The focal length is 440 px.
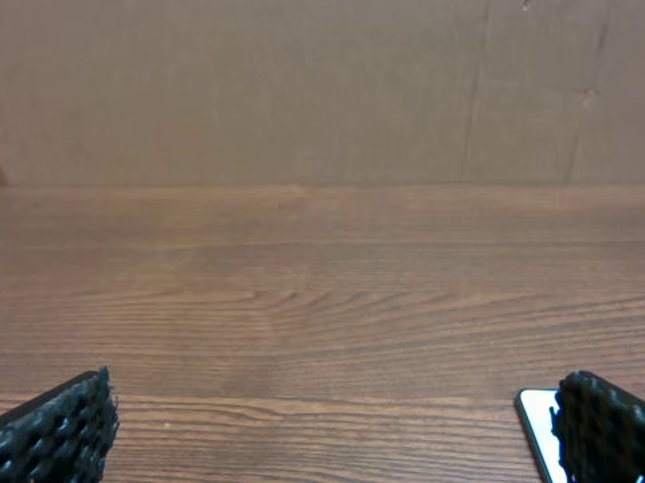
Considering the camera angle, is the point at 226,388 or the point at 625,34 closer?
the point at 226,388

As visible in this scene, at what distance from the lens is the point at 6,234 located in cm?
51.1

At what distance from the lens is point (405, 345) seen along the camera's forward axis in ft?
1.106

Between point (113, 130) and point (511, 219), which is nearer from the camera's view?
point (511, 219)

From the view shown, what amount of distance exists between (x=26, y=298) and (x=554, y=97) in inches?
25.12

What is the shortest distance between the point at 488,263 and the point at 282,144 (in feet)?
1.029

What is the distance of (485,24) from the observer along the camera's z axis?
0.520 m

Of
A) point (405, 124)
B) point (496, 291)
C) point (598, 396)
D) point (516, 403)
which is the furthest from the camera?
point (405, 124)

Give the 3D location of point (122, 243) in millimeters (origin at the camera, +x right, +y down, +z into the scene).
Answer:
(-223, 2, 486)

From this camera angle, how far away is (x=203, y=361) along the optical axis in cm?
32.6

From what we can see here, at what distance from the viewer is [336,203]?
56.5 cm

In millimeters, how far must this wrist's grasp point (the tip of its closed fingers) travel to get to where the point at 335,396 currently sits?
213

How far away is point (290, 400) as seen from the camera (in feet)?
0.960

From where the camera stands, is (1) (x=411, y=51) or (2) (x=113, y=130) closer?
(1) (x=411, y=51)

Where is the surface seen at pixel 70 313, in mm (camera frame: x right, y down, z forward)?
(-221, 63, 380)

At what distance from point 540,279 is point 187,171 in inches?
18.47

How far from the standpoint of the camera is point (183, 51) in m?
0.545

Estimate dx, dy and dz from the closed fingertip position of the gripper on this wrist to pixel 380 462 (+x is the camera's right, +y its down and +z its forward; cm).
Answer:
(3.5, 9.5, 15.7)

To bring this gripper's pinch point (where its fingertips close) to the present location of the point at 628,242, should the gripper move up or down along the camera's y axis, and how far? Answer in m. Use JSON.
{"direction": "up", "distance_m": 0.033}

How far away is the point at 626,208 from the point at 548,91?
0.175m

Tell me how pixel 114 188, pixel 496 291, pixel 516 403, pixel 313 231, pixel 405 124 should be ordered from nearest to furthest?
pixel 516 403, pixel 496 291, pixel 313 231, pixel 405 124, pixel 114 188

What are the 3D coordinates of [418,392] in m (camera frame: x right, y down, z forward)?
(0.065, 0.103, 0.296)

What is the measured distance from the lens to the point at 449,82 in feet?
1.812

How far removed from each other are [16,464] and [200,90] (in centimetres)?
56.0

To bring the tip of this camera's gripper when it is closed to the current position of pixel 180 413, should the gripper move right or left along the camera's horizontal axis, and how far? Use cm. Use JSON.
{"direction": "left", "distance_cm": 9.2}

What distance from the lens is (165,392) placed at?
0.987 feet

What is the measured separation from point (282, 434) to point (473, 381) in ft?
0.447
